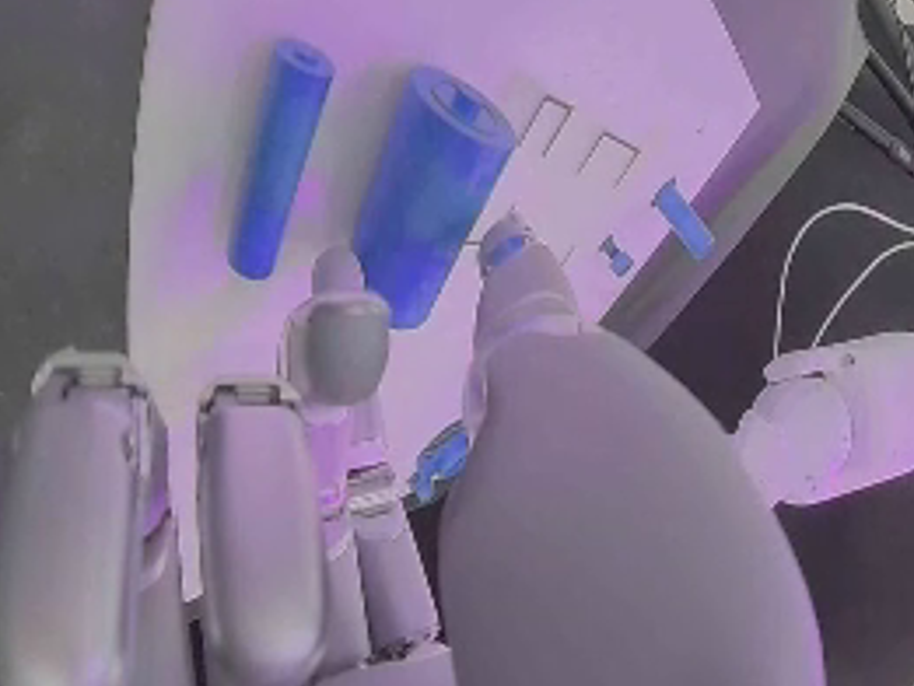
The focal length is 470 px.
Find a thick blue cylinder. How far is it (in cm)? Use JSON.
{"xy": [299, 78], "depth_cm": 8.7}
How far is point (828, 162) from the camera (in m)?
0.567
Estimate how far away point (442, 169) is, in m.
0.113
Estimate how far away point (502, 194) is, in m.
0.167
